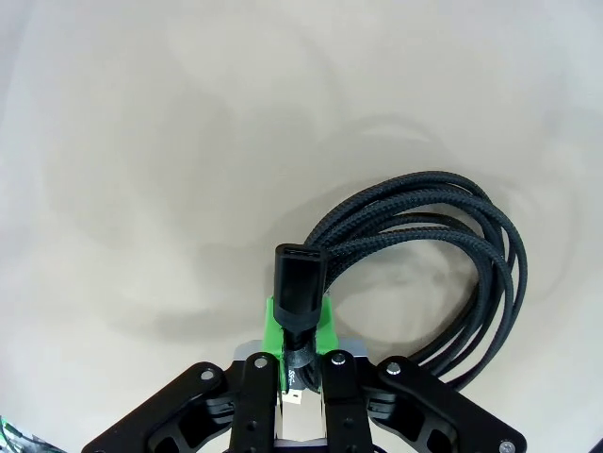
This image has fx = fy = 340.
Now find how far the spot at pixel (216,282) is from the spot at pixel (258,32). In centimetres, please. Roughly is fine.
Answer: ~11 centimetres
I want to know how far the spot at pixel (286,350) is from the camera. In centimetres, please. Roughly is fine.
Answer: ~13 centimetres
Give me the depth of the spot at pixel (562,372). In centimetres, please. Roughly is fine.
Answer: ~22 centimetres
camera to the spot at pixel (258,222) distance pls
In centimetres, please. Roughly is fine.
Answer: ~15 centimetres
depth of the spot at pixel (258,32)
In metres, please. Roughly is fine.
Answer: ~0.12 metres
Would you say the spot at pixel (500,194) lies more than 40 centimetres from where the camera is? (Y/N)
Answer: N
